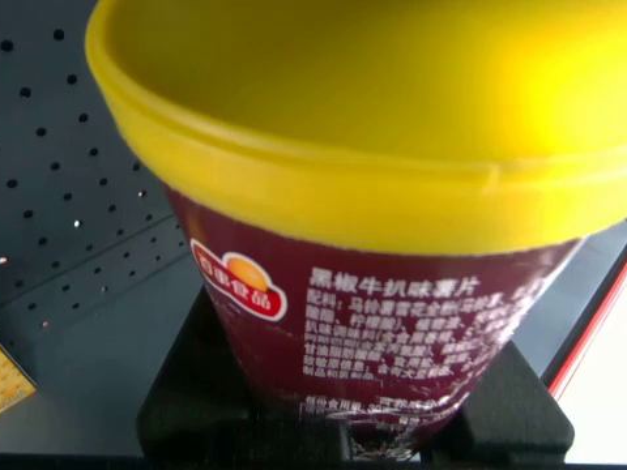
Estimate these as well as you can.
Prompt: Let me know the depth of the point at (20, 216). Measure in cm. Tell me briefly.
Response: From the lens, the point at (20, 216) is about 25.7 centimeters away.

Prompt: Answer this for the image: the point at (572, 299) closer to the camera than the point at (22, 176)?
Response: nope

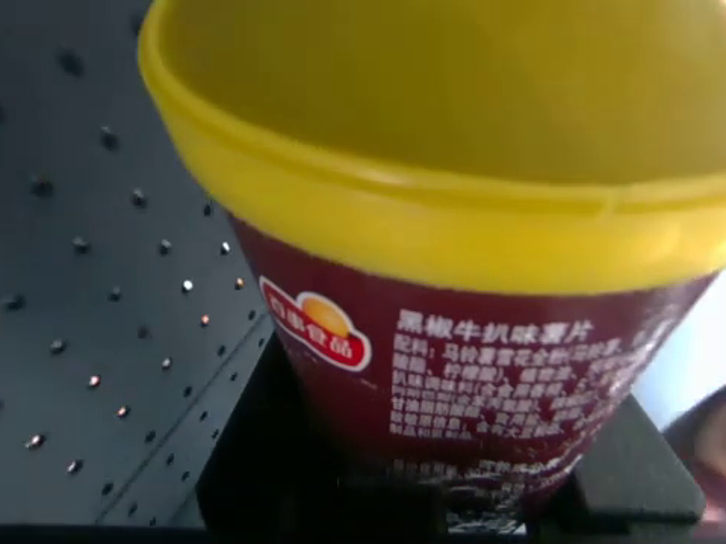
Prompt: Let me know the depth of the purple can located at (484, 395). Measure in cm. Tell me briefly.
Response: From the lens, the purple can located at (484, 395) is about 4.9 centimeters away.

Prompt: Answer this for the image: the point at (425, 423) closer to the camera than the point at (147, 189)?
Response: yep

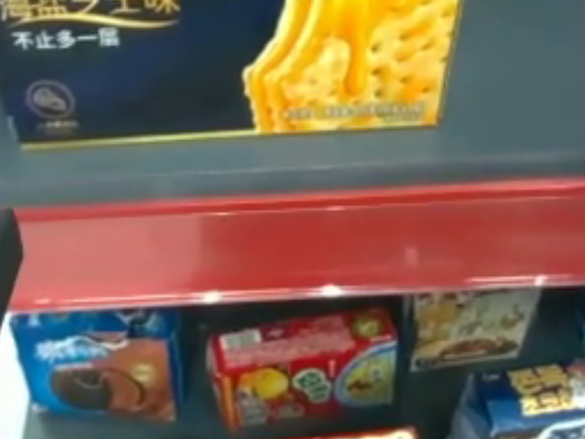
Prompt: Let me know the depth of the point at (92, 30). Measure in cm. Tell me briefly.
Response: From the lens, the point at (92, 30) is about 24.9 centimeters away.

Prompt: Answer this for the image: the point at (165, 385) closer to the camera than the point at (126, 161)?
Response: nope

